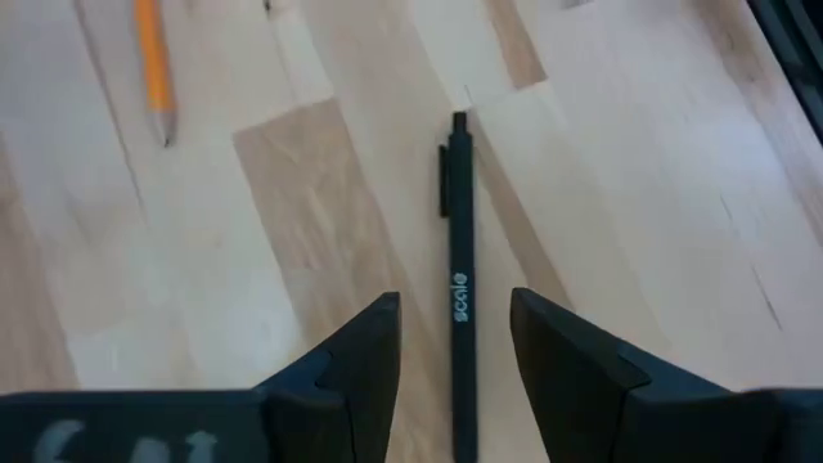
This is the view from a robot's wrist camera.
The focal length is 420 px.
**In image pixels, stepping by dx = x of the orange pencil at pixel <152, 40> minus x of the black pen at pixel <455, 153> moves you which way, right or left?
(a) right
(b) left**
(b)

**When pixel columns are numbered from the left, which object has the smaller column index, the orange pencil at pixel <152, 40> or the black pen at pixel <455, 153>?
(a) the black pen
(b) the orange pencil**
(b)

